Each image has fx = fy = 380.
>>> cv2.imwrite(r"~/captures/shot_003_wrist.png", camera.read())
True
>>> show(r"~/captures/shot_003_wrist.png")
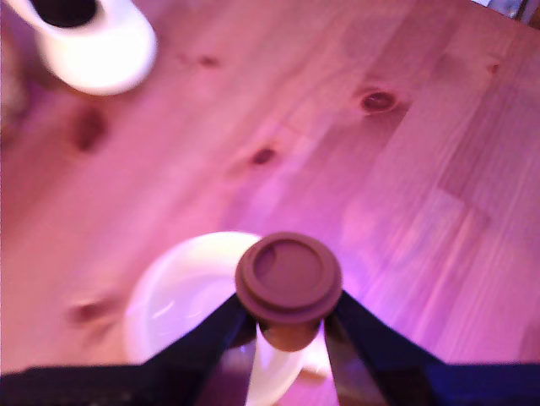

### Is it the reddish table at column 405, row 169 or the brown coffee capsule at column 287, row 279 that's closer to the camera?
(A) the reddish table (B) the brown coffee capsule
B

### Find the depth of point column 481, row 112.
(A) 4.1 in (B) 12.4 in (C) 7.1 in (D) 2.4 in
B

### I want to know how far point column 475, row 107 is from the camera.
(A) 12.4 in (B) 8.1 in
A

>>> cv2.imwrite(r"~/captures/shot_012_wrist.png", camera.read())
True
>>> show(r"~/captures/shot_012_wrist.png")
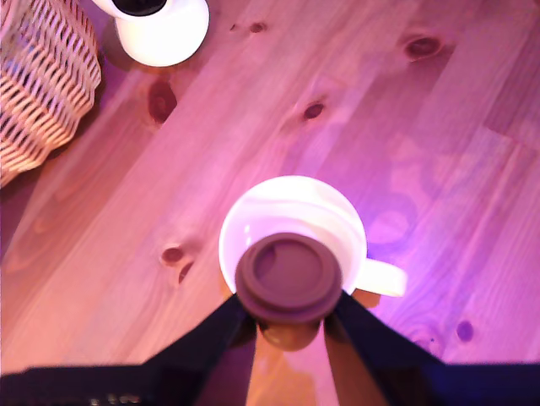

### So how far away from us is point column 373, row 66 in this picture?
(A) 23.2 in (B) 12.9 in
B

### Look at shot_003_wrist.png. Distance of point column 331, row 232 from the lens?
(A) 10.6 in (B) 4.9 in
A

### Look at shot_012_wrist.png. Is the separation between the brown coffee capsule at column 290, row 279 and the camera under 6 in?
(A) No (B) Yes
B

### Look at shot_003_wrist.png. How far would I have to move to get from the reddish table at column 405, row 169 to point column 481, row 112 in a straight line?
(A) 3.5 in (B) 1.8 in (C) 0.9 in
A

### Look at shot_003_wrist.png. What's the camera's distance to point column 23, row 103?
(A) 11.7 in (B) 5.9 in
A

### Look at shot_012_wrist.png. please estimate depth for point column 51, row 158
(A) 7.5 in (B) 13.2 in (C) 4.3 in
B

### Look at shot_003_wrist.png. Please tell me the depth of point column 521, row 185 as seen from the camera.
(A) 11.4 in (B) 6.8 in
A

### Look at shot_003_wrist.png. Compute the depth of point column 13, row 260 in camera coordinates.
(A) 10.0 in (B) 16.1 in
A

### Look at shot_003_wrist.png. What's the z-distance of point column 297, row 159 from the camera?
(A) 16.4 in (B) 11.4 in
B

